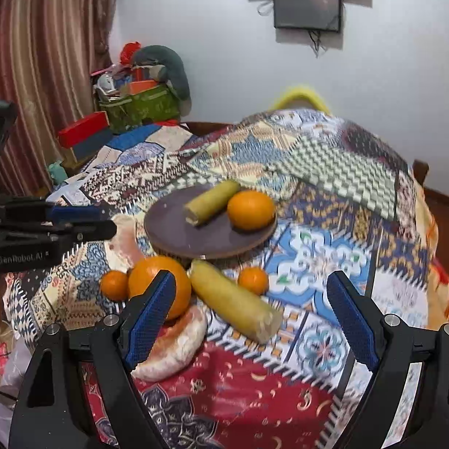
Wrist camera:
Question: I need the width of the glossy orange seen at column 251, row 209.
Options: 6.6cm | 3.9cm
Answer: 6.6cm

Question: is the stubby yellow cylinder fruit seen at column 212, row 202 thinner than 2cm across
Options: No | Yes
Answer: No

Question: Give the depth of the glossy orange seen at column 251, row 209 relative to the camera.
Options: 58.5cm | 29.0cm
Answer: 29.0cm

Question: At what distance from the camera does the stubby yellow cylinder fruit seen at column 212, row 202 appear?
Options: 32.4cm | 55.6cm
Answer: 32.4cm

